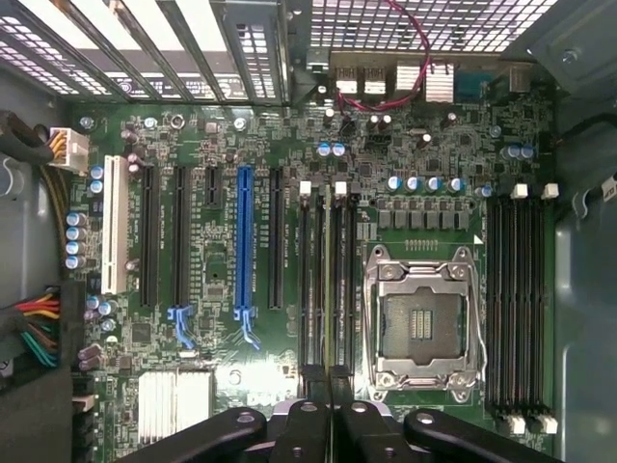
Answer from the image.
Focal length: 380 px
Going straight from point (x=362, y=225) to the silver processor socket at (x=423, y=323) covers 3.1 inches.
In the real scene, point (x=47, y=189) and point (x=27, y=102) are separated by 2.1 inches, point to point.
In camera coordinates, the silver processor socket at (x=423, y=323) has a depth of 10.0 inches.
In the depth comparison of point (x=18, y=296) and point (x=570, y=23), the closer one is point (x=570, y=23).
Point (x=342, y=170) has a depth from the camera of 10.1 inches.
